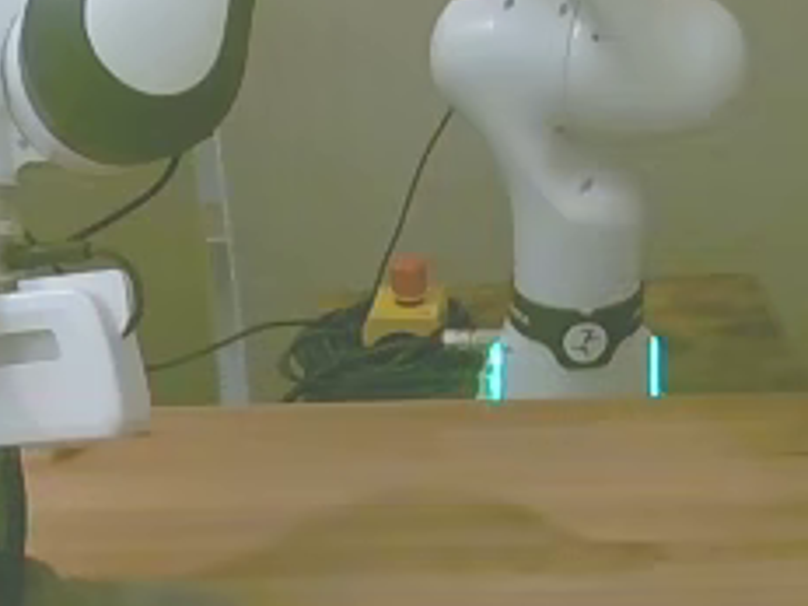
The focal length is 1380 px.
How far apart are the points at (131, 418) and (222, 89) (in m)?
0.162
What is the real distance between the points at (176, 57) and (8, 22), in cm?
13.0
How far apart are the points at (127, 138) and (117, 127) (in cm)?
0.7
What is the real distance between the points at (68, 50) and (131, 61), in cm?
2.7
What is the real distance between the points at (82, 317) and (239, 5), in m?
0.159
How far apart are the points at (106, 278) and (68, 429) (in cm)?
7.5
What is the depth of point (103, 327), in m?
0.651
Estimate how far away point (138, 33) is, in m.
0.587
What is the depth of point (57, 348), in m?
0.657
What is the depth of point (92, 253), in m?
0.659
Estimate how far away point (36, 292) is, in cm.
65.5
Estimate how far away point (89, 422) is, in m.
0.659
